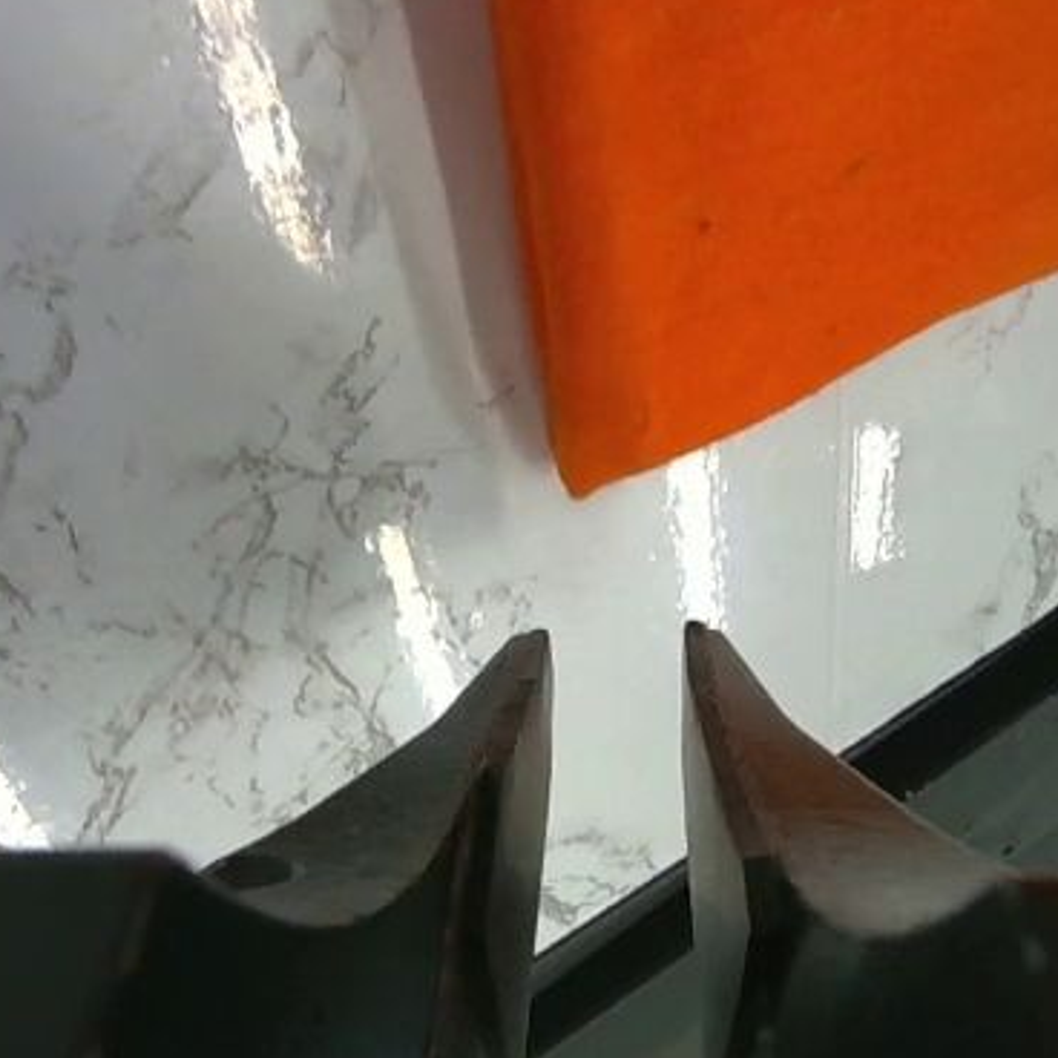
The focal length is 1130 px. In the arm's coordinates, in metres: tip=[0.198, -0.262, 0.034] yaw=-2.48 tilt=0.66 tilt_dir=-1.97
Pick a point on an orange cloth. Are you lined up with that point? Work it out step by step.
Orange cloth: at (846, 81)
Where the gripper would land if lowered vertically: (500, 553)
Error right in the image: about 0.050 m
Error up in the image: about 0.065 m
Image right, in the arm's axes = (cos(yaw), sin(yaw)) = (cos(-2.48), sin(-2.48)) = (-0.789, -0.614)
Image up, in the arm's axes = (-sin(yaw), cos(yaw)) = (0.614, -0.789)
Move = error right * image right + error up * image up = 0.050 * (-0.789, -0.614) + 0.065 * (0.614, -0.789) = (0.000, -0.082) m
Target = tip + move = (0.198, -0.262) + (0.000, -0.082) = (0.198, -0.344) m
Distance to move = sqrt(0.000^2 + (-0.082)^2) = 0.082 m
Lined up (within 0.02 m)? 0.082 >= 0.02, so no
